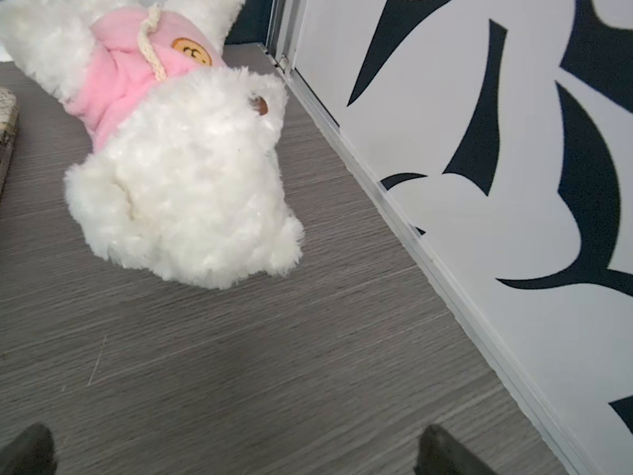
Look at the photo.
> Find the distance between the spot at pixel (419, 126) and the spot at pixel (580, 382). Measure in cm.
20.8 cm
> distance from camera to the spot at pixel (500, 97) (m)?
0.285 m
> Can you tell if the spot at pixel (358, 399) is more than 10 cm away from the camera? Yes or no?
Yes
